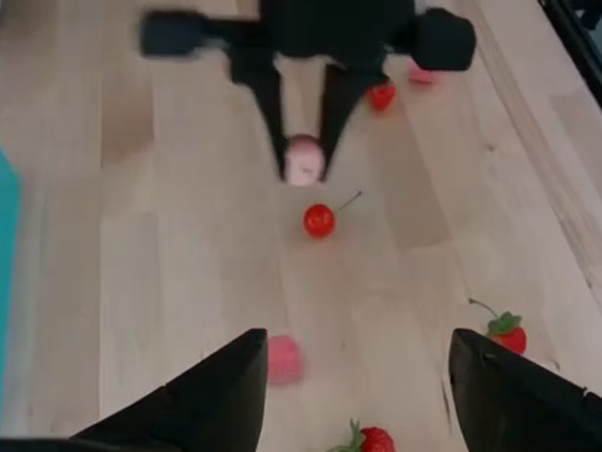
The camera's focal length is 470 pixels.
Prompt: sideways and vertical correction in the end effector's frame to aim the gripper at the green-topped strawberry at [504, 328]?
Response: 12 cm right; 10 cm down

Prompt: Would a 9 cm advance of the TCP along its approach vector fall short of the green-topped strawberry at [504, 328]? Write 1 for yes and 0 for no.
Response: 1

